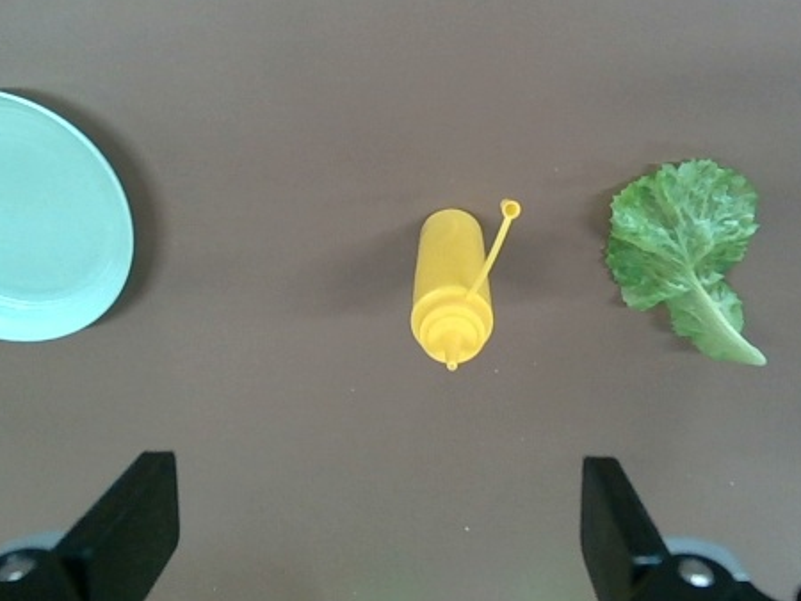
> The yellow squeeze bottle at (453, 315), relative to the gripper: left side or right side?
Right, judging by the image.
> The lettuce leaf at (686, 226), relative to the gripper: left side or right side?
Right, judging by the image.
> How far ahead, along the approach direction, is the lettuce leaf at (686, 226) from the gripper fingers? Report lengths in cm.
Close to 33.7 cm.
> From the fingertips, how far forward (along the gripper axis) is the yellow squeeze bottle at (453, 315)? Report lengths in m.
That'd be 0.218 m.
